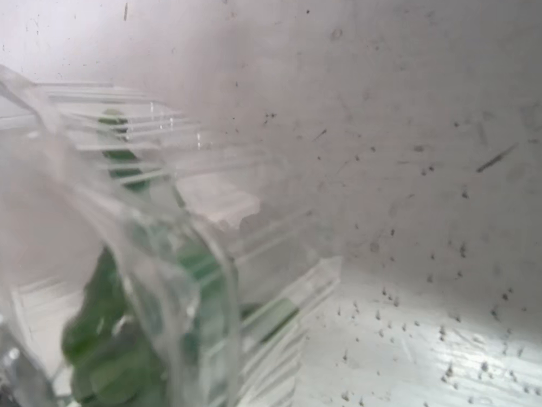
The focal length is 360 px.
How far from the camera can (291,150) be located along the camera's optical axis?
0.160 m

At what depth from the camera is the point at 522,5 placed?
0.395 ft

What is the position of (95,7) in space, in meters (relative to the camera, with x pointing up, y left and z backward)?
(0.109, 0.106, -0.214)

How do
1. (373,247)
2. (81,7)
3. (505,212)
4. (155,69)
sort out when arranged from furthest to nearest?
(81,7) > (155,69) > (373,247) > (505,212)

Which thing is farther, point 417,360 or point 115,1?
point 115,1

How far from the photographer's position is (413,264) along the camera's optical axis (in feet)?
0.461

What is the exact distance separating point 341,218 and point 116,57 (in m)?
0.157

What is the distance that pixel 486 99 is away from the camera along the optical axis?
126 millimetres

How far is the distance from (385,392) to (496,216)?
7.5 centimetres

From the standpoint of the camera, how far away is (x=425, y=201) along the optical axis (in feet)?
0.450

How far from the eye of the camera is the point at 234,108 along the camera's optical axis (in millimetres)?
173

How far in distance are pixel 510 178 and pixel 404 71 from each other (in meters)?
0.046

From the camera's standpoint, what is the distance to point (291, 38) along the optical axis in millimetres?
155

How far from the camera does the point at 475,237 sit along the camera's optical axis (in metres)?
0.131

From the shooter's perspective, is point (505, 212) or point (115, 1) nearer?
point (505, 212)

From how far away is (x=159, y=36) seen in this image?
0.191 meters

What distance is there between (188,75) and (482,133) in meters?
0.127

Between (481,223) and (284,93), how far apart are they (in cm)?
8.5

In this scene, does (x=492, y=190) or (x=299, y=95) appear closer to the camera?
(x=492, y=190)

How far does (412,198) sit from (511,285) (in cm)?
3.9

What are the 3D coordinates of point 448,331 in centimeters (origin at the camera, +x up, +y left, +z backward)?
(-4.3, -6.1, -13.7)

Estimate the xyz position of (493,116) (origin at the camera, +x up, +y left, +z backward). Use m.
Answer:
(0.024, -0.066, -0.126)

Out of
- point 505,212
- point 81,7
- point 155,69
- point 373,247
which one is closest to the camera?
point 505,212
